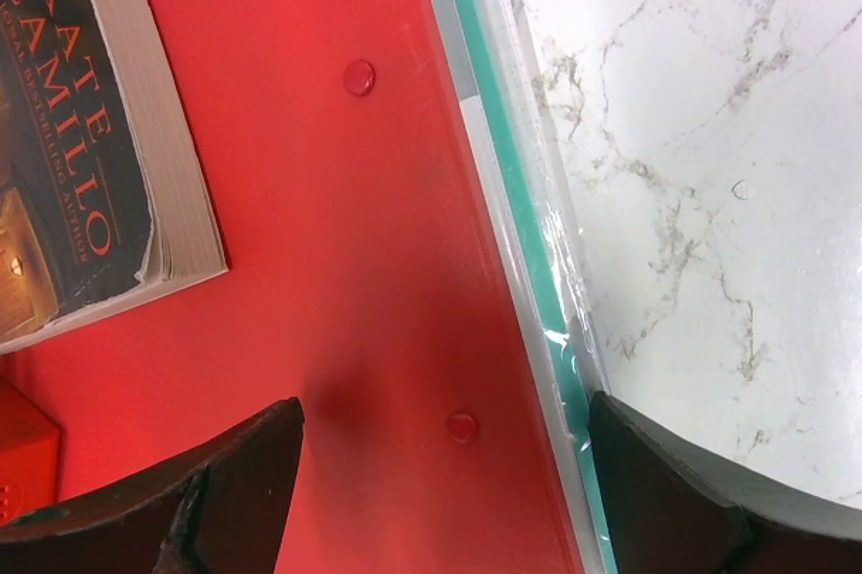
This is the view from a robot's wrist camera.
Operator: What's the lateral misalignment of the book at (x=74, y=170) relative to the jaws, in m? A rough figure will do.
Robot: Close to 0.10 metres left.
Operator: Looking at the image, is the red folder at (x=343, y=284) situated on the gripper's left or right?
Robot: Left for the red folder at (x=343, y=284).
Operator: Determine if the end effector, advanced 0.043 metres along its pointing direction, would still be short of the book at (x=74, y=170). True or false?
Robot: True
Operator: The red folder at (x=343, y=284): how far in front of the fingers, along the direction the hand points, in m? A rough figure will do.
Robot: 0.03 metres forward.
